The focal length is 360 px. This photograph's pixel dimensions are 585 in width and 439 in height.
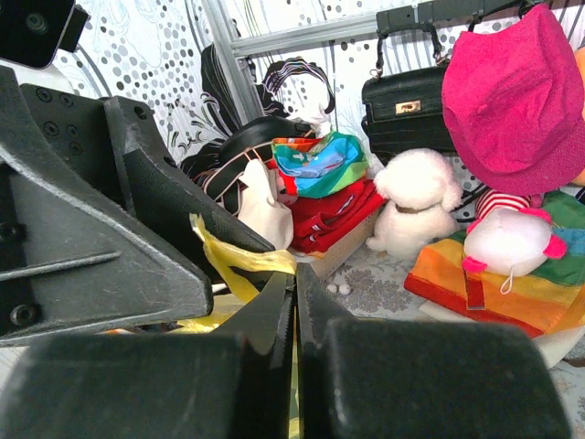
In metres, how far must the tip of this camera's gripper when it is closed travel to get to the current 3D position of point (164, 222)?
0.060

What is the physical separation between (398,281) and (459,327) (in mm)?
669

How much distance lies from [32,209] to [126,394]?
0.106 meters

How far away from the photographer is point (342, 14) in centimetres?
63.6

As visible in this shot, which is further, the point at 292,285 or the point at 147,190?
the point at 147,190

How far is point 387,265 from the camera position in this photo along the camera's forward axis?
71.1cm

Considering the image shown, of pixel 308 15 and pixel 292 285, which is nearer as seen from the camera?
pixel 292 285

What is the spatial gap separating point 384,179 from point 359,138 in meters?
0.174

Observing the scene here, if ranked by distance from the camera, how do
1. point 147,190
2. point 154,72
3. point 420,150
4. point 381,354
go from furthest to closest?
point 154,72 > point 420,150 > point 147,190 > point 381,354

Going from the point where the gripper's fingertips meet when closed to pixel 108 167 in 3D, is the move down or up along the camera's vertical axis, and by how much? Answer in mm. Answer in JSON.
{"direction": "up", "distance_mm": 44}

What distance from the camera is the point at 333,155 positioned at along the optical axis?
2.444ft

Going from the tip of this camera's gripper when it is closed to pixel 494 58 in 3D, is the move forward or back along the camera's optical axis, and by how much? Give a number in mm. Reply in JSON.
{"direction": "forward", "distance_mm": 284}

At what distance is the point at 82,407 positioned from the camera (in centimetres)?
3.0

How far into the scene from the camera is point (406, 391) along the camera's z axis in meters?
0.030

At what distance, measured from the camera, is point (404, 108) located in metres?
0.599

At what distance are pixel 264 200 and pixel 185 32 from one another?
0.416m

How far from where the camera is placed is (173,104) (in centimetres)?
74.9

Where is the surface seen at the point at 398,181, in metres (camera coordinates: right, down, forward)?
(0.183, -0.076, 0.624)

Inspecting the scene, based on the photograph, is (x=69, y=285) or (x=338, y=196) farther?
(x=338, y=196)

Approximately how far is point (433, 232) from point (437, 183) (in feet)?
0.346

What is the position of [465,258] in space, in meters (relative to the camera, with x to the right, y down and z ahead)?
(0.285, 0.056, 0.585)

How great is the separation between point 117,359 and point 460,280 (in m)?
0.611

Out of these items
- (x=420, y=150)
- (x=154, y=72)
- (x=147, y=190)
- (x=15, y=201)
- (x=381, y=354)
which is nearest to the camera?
(x=381, y=354)

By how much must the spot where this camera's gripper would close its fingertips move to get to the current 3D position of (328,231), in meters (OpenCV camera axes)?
(0.062, -0.005, 0.483)

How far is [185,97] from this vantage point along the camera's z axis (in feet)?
2.517

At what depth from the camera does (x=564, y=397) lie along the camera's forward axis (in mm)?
442

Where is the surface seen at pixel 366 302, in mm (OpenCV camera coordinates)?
(135, 143, 655)
